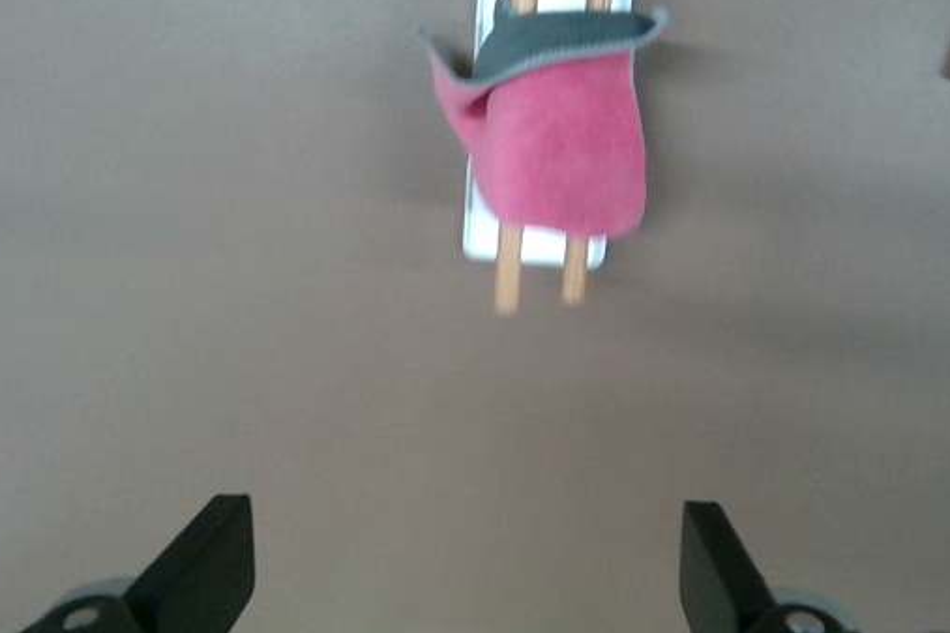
<question>In this picture, how far from the camera is the cloth near column 544, row 109 in millimetres? Leave out the unit.</question>
<answer>393</answer>
<question>Quick one: in the hand's frame, is the cloth near column 544, row 109 up or down from the tool line, and how far in millimetres? Leave out the unit. Use signs: + is up.</question>
<answer>126</answer>
<question>lateral offset of the cloth near column 544, row 109 from the gripper fingers in millimetres? Leave out the unit. Positive means right.</question>
<answer>25</answer>
